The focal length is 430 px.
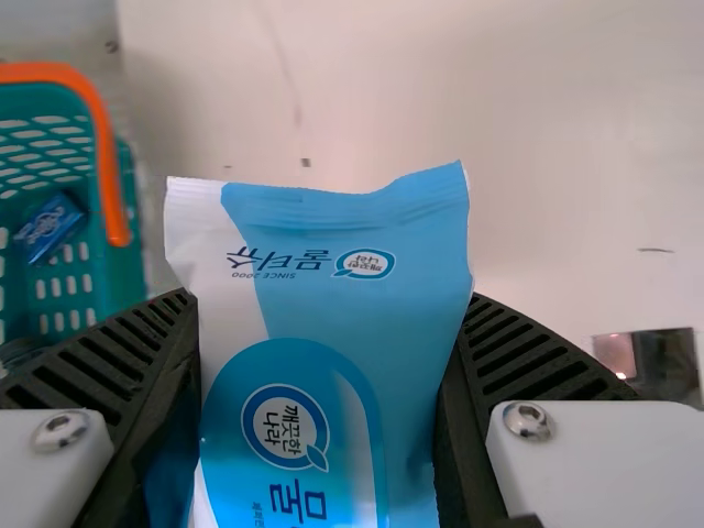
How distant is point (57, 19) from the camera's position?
1.286 ft

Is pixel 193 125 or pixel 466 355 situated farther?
pixel 193 125

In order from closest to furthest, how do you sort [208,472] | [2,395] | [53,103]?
[2,395], [208,472], [53,103]

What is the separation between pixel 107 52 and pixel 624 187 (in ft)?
1.418

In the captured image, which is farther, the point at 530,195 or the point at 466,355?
the point at 530,195

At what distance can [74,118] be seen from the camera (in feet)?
1.065

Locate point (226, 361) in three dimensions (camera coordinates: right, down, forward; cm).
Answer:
(-2.7, 2.3, 9.3)

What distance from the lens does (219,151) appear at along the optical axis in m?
0.316

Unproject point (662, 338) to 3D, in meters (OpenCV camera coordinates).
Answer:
(0.221, 0.058, 0.302)

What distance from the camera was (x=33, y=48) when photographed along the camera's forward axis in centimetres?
38.9

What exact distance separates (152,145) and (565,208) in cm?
30.7

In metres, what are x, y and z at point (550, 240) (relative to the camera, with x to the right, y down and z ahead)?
(0.142, -0.012, 0.307)

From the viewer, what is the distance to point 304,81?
0.316 m

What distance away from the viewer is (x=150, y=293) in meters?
0.314

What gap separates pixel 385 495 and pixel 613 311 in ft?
0.918

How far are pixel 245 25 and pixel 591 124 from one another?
0.264 meters

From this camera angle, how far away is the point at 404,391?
0.087 m

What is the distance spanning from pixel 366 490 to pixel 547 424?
0.042 meters

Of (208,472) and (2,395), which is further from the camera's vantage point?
(208,472)

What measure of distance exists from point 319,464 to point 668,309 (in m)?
0.315

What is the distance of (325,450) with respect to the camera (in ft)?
0.293

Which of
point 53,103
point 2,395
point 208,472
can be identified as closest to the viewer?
point 2,395

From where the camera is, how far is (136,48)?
32.0 centimetres
